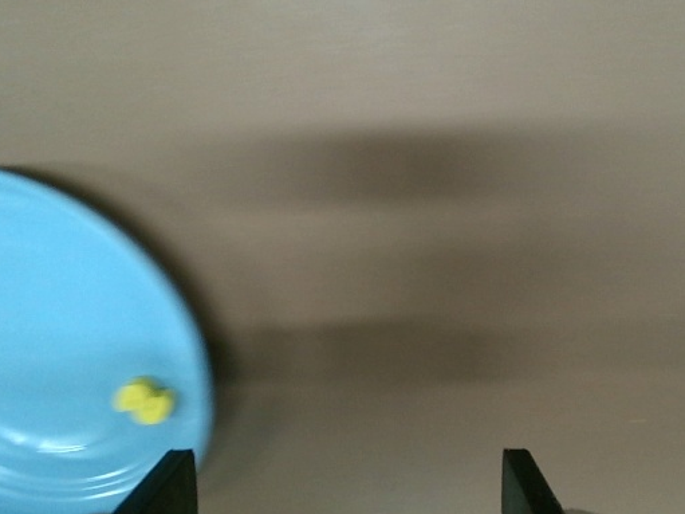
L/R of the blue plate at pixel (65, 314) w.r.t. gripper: Left
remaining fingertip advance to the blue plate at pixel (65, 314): 8 centimeters
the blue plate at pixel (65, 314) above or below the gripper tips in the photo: Above
